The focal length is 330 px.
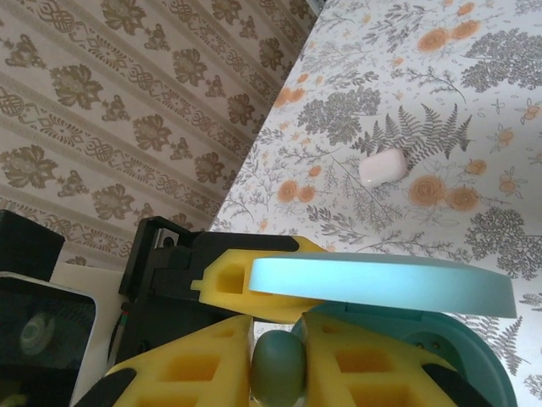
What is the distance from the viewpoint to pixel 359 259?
6.5 cm

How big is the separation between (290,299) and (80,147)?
0.541 metres

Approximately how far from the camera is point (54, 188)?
0.519 metres

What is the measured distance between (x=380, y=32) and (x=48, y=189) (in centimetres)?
59.4

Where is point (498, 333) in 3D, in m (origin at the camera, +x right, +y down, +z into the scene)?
(0.204, 0.118, 0.296)

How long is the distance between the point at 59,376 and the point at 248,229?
1.567 ft

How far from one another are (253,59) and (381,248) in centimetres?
49.4

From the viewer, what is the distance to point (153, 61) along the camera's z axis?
568 mm

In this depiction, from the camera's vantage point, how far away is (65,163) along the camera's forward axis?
0.520 m

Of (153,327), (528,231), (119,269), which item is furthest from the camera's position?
(119,269)

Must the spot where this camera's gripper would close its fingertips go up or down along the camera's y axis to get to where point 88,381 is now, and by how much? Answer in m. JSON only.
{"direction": "down", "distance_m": 0.025}

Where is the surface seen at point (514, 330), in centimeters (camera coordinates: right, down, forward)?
(21.4, 11.3, 29.0)

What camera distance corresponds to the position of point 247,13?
25.99 inches

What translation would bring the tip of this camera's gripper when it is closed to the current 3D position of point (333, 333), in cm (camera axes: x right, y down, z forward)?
(1.3, -0.5, -1.6)

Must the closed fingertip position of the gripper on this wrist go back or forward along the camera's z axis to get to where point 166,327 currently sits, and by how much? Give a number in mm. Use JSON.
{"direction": "forward", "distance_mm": 34}

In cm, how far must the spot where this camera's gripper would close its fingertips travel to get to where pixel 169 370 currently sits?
3.5

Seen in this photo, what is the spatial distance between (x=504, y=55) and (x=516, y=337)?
0.322m

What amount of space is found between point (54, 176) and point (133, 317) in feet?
1.637

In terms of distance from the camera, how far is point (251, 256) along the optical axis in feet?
0.376

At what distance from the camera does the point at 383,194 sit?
426 mm

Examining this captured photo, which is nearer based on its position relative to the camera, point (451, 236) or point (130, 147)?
point (451, 236)

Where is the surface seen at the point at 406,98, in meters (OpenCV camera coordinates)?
(0.188, -0.147, 0.462)

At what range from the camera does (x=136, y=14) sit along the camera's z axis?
534 millimetres

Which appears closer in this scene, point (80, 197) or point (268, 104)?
point (80, 197)

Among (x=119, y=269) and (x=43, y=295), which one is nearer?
(x=43, y=295)

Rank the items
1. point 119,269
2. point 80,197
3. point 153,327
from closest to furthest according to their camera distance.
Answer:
point 153,327
point 80,197
point 119,269

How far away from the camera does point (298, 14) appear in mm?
741
